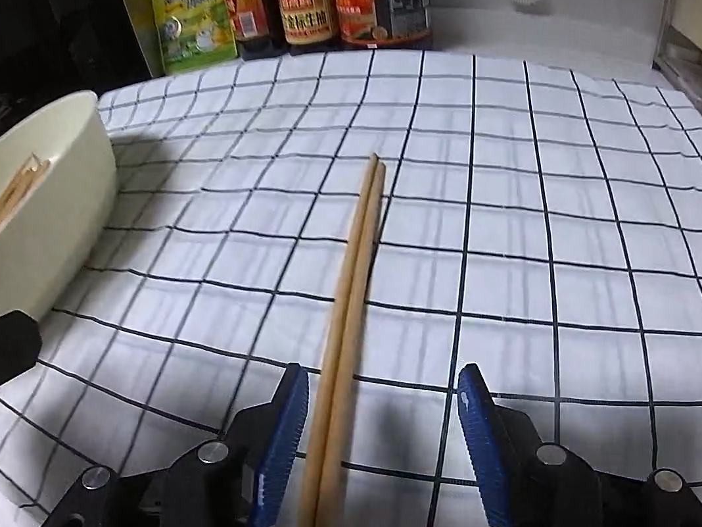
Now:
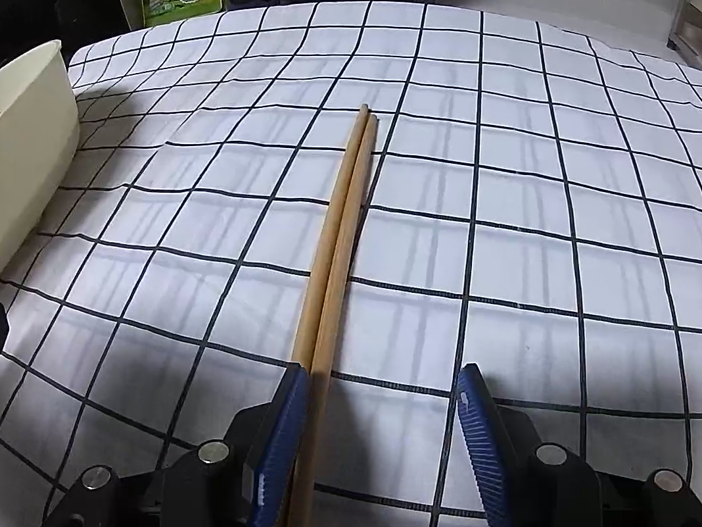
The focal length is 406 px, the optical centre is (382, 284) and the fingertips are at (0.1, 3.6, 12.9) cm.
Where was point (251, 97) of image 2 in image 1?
[273, 146]
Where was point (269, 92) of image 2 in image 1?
[289, 142]
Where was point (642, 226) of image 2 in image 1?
[614, 246]
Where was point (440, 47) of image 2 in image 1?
[437, 94]
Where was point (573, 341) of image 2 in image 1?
[551, 347]
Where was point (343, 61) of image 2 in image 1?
[352, 111]
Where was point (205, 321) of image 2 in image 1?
[249, 340]
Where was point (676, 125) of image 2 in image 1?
[651, 150]
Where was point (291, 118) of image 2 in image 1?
[310, 166]
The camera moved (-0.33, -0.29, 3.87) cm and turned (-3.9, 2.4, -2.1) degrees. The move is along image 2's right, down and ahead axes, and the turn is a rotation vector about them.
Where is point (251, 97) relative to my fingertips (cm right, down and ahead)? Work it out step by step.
In image 1: (273, 146)
Lens distortion: too large to triangulate
Depth by eye ≈ 24.3 cm
Right of the camera ≈ -8.8 cm
Down from the camera ≈ -12.7 cm
From the fingertips = (right, down, depth) - fingertips = (-8.8, -12.7, 24.3) - (0.1, 3.6, 12.9) = (-8.9, -16.3, 11.4) cm
Is that point where the fingertips would close? no
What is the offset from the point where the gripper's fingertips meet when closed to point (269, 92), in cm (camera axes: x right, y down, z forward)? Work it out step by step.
In image 1: (289, 142)
Lens distortion: too large to triangulate
Depth by eye ≈ 24.4 cm
Right of the camera ≈ -7.6 cm
Down from the camera ≈ -12.9 cm
From the fingertips = (right, down, depth) - fingertips = (-7.6, -12.9, 24.4) - (0.1, 3.6, 12.9) = (-7.7, -16.5, 11.5) cm
Is that point where the fingertips would close? no
